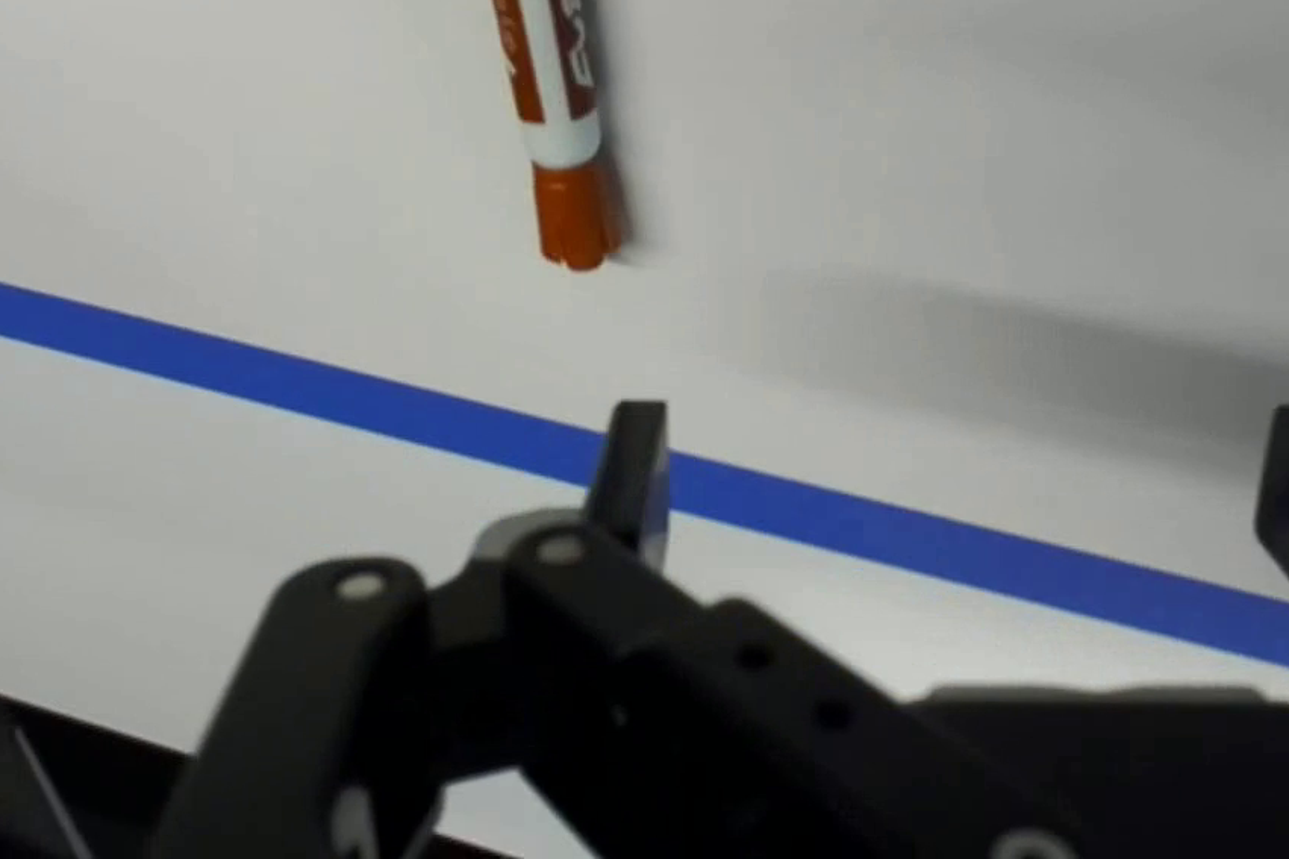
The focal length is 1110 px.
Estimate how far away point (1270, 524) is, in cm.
15.7
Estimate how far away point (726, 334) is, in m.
0.270
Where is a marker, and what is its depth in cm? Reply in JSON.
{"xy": [583, 212], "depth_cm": 24.5}
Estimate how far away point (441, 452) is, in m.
0.328
